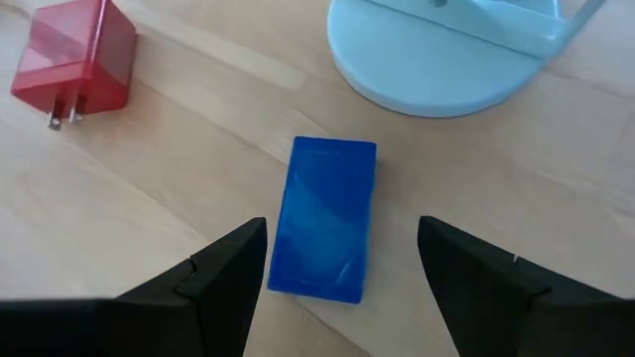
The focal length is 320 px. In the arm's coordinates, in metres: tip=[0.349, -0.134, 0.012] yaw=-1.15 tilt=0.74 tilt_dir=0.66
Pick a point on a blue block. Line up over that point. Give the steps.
Blue block: at (324, 215)
Where the gripper would land: (349, 235)
Error right in the picture ≈ -0.009 m
Error up in the picture ≈ 0.007 m
Picture right, in the arm's axes = (cos(yaw), sin(yaw)) = (cos(-1.15), sin(-1.15)) = (0.408, -0.913)
Picture up, in the arm's axes = (-sin(yaw), cos(yaw)) = (0.913, 0.408)
Move = error right × picture right + error up × picture up = -0.009 × (0.408, -0.913) + 0.007 × (0.913, 0.408) = (0.003, 0.011) m
Goal = tip + move = (0.349, -0.134) + (0.003, 0.011) = (0.352, -0.123) m
Distance to move = √(0.003² + 0.011²) = 0.011 m
Lined up already (within 0.02 m)? 0.011 < 0.02, so yes
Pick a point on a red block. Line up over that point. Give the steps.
Red block: at (73, 59)
Where the gripper would land: (349, 235)
Error right in the picture ≈ -0.133 m
Error up in the picture ≈ 0.088 m
Picture right, in the arm's axes = (cos(yaw), sin(yaw)) = (cos(-1.15), sin(-1.15)) = (0.408, -0.913)
Picture up, in the arm's axes = (-sin(yaw), cos(yaw)) = (0.913, 0.408)
Move = error right × picture right + error up × picture up = -0.133 × (0.408, -0.913) + 0.088 × (0.913, 0.408) = (0.026, 0.157) m
Goal = tip + move = (0.349, -0.134) + (0.026, 0.157) = (0.375, 0.023) m
Distance to move = √(0.026² + 0.157²) = 0.159 m
Lined up already (within 0.02 m)? 0.159 ≥ 0.02, so no
